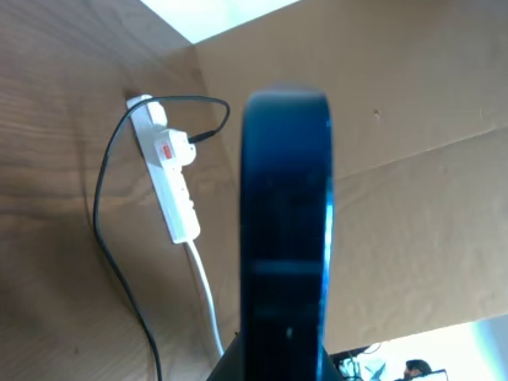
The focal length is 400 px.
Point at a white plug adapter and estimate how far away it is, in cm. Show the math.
Pixel: (168, 149)
Edge pixels: (151, 102), (197, 234)
Size in the image = √((197 − 151)² + (234 − 102)²) = 140 px
True size ≈ 19.2 cm
Depth = focal length × true size ÷ size in the image = 400 × 19.2 ÷ 140 = 54.9 cm
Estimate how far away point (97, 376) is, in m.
0.34
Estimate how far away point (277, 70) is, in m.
0.93
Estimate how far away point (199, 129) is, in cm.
81.8
